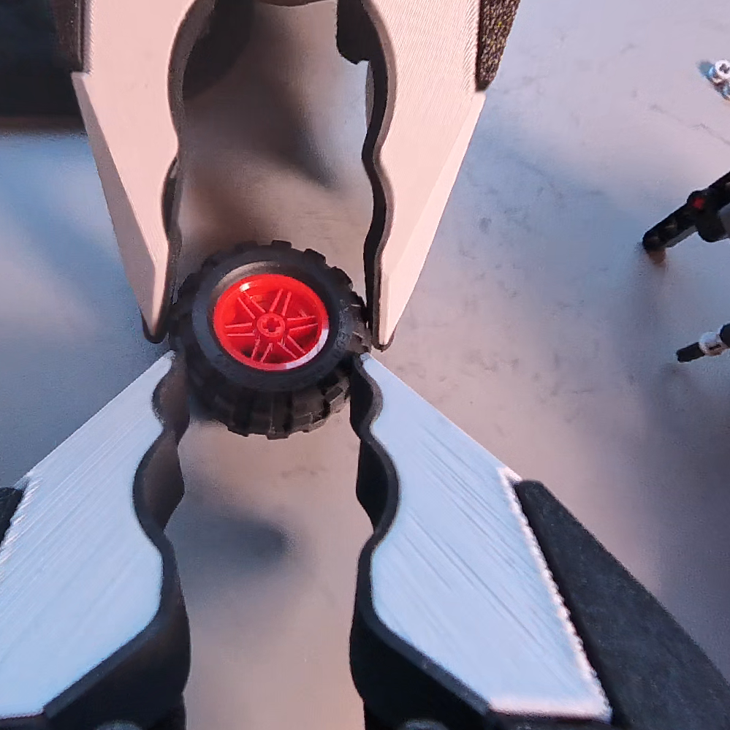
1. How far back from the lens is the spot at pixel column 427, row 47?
Approx. 138 mm.
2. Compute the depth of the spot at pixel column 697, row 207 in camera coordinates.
Approx. 199 mm.
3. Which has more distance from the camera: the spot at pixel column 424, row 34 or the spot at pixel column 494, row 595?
The spot at pixel column 424, row 34.
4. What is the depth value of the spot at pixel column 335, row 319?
Approx. 154 mm.
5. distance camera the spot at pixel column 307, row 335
Approx. 155 mm.
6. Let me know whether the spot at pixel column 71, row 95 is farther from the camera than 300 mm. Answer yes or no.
No.
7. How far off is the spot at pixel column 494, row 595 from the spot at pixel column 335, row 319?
Approx. 91 mm.
